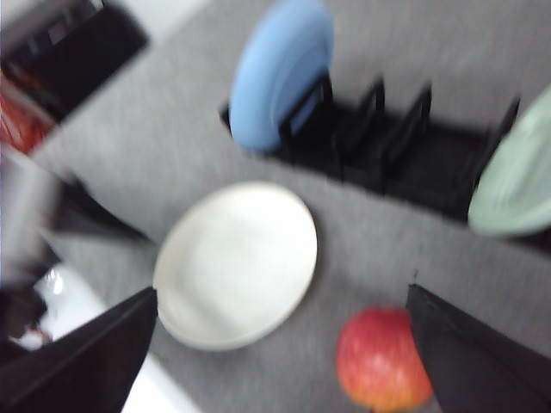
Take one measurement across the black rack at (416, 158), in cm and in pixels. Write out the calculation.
True size ≈ 22.5 cm
Opposite edges: (302, 96), (489, 159)
Size in the image = √((489 - 302)² + (159 - 96)²) = 197 px
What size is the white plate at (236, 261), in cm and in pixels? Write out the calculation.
True size ≈ 20.2 cm
Opposite edges: (169, 332), (301, 200)
Size in the image = √((301 - 169)² + (332 - 200)²) = 187 px
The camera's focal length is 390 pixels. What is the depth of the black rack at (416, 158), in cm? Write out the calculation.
Distance = focal length · true size / size in the image = 390 · 22.5 / 197 = 44.5 cm
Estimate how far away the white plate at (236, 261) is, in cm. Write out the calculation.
Distance = focal length · true size / size in the image = 390 · 20.2 / 187 = 42.1 cm
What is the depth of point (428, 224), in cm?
40.5
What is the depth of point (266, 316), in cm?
39.8
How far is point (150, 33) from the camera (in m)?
1.625
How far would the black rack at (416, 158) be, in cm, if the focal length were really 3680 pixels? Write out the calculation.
Distance = focal length · true size / size in the image = 3680 · 22.5 / 197 = 420.3 cm
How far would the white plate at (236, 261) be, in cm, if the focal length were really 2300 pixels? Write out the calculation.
Distance = focal length · true size / size in the image = 2300 · 20.2 / 187 = 248.4 cm
